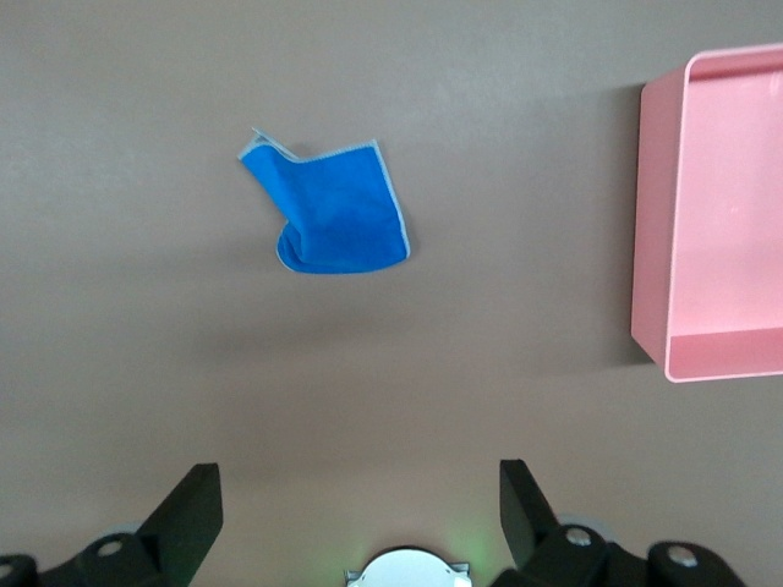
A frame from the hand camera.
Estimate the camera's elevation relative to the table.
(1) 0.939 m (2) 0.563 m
(2) 0.563 m
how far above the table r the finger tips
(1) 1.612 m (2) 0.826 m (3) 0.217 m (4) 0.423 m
(4) 0.423 m
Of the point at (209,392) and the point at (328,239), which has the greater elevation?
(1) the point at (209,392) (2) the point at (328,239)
(2) the point at (328,239)
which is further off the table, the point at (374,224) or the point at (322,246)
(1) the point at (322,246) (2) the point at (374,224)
(1) the point at (322,246)
